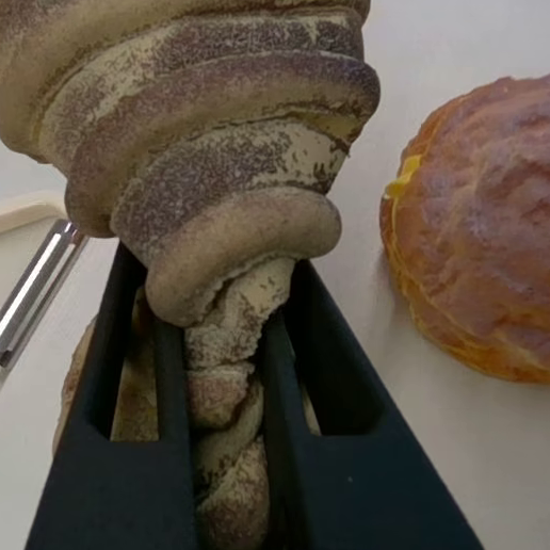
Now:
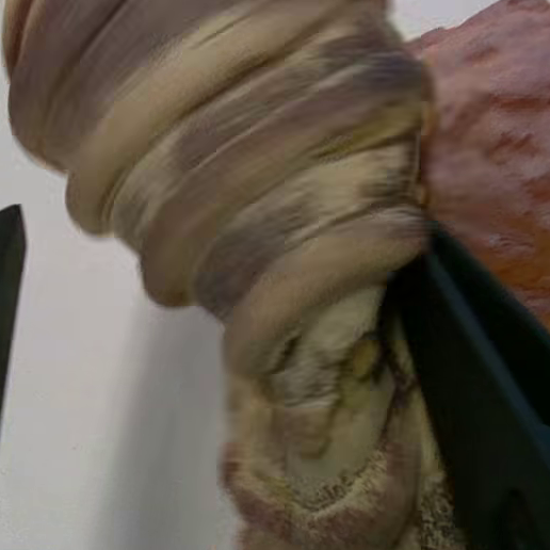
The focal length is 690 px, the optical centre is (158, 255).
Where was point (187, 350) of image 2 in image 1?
hidden
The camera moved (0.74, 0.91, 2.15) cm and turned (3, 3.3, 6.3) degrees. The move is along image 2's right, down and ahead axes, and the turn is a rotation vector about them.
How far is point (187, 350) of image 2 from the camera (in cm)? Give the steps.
Match in image 1: hidden, so can't triangulate
Estimated depth ≈ 18.1 cm
